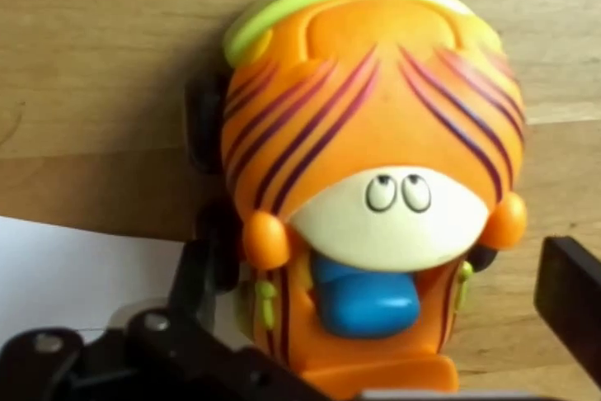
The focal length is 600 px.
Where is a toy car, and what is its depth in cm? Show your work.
Location: (356, 132)
Edge pixels: (228, 193), (519, 171)
Apparent size = sqrt((519 - 228)^2 + (193 - 171)^2) = 292 px
Real size ≈ 7.0 cm
Depth = focal length * real size / apparent size = 600 * 7.0 / 292 = 14.4 cm
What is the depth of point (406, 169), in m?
0.138
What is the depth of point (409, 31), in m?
0.140
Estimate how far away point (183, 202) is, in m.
0.203
